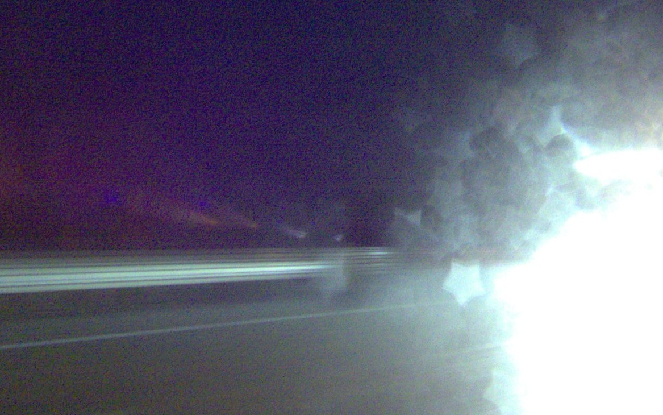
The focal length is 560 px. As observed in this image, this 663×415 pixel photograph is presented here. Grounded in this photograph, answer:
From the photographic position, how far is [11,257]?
11.0 m

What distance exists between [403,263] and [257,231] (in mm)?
25145

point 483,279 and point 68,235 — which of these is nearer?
point 68,235

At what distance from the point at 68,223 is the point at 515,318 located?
338 inches

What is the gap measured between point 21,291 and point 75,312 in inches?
40.8

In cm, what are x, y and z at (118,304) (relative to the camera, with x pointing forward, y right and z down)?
(1188, -422, 190)

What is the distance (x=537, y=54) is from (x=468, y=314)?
30.8 feet

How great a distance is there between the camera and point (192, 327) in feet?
29.4

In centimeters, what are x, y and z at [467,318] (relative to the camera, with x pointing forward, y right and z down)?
(976, 242, 189)

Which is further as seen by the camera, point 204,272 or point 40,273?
point 204,272

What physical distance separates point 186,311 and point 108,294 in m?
4.05

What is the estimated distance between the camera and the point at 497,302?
12.0 meters

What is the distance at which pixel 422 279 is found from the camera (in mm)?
17135

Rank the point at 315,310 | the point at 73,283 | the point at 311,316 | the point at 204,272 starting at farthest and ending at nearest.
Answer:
the point at 204,272 > the point at 73,283 > the point at 315,310 > the point at 311,316

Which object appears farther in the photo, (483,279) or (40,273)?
(483,279)

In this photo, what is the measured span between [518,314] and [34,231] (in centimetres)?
922

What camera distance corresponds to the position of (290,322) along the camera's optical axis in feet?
30.8

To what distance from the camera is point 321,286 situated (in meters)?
15.8

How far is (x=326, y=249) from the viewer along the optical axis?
14675 mm

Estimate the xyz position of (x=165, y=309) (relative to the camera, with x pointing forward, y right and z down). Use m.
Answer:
(11.24, -3.15, 1.89)

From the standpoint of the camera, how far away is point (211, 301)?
42.4ft

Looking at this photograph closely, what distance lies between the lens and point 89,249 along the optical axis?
11.7 meters

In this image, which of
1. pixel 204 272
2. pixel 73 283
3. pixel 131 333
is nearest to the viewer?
pixel 131 333
